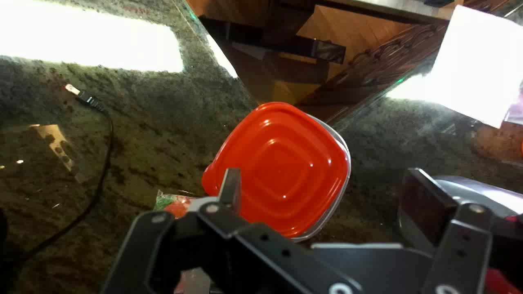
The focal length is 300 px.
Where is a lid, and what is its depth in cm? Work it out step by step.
Location: (281, 163)
Edge pixels: (230, 134), (337, 206)
Size in the image = √((337 − 230)² + (206 − 134)²) = 129 px
Real size ≈ 16.6 cm
Depth = focal length × real size ÷ size in the image = 300 × 16.6 ÷ 129 = 38.6 cm
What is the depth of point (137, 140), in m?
0.451
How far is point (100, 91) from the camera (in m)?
0.437
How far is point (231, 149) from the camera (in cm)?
36.8
